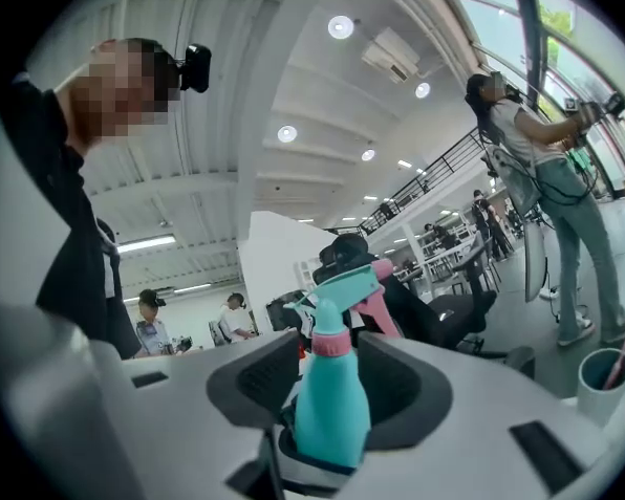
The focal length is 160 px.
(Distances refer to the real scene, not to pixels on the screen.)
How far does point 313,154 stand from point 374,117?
260.5 centimetres

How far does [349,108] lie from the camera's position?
3.941 metres

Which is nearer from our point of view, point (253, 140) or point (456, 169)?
point (253, 140)

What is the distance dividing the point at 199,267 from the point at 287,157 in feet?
15.195

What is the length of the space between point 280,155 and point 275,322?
17.216 feet

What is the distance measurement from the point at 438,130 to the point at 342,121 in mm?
3329

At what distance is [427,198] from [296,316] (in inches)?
214.61

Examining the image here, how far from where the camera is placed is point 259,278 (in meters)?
3.171

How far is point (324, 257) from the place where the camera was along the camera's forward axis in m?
1.201

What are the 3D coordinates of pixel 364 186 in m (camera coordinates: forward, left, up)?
(6.811, -2.364, 2.990)

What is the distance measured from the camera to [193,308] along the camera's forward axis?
4.449 meters

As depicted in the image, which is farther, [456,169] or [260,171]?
[260,171]

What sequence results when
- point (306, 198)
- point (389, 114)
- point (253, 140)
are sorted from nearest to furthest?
1. point (253, 140)
2. point (389, 114)
3. point (306, 198)

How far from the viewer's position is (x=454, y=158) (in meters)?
3.474

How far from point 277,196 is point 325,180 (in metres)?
2.249

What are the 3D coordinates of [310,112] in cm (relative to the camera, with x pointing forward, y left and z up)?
(390.6, 13.0, 411.2)

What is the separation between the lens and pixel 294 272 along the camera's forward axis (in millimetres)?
3888

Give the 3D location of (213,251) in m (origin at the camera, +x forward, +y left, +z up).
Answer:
(3.332, 2.256, -0.014)

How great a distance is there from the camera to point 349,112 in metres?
4.099

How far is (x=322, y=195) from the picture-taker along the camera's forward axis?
24.971ft

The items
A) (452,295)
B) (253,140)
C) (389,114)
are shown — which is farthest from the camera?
(389,114)

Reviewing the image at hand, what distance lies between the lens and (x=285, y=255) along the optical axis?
154.81 inches

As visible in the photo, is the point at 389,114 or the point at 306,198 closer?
the point at 389,114
